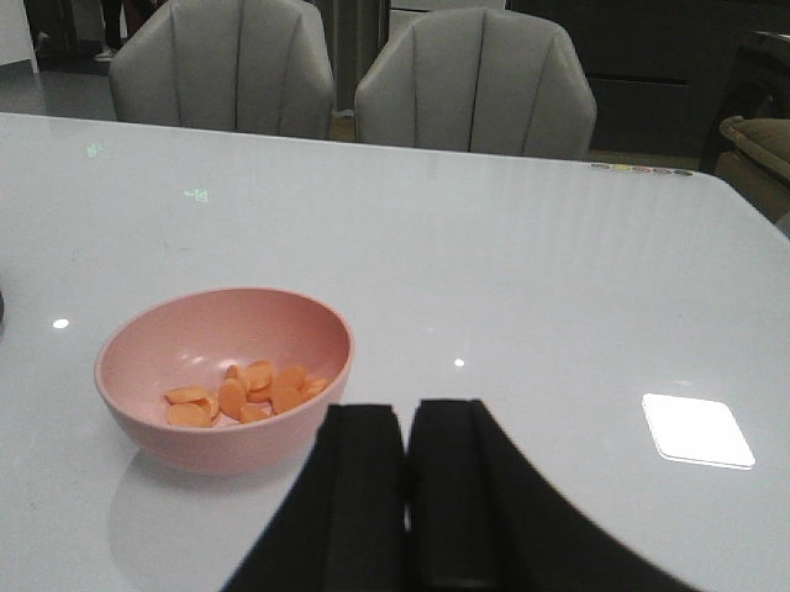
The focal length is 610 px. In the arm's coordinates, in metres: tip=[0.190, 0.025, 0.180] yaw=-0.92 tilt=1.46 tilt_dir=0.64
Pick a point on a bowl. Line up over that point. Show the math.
Bowl: at (185, 339)
Where the gripper would land: (407, 448)
Error right in the picture ≈ -0.130 m
Error up in the picture ≈ 0.230 m
Picture right, in the arm's axes = (cos(yaw), sin(yaw)) = (cos(-0.92), sin(-0.92)) = (0.606, -0.796)
Picture up, in the arm's axes = (-sin(yaw), cos(yaw)) = (0.796, 0.606)
Move = error right × picture right + error up × picture up = -0.130 × (0.606, -0.796) + 0.230 × (0.796, 0.606) = (0.104, 0.243) m
Goal = tip + move = (0.190, 0.025) + (0.104, 0.243) = (0.294, 0.268) m
Length of the move = √(0.104² + 0.243²) = 0.264 m
Lined up before the move (within 0.02 m)? 0.264 ≥ 0.02, so no
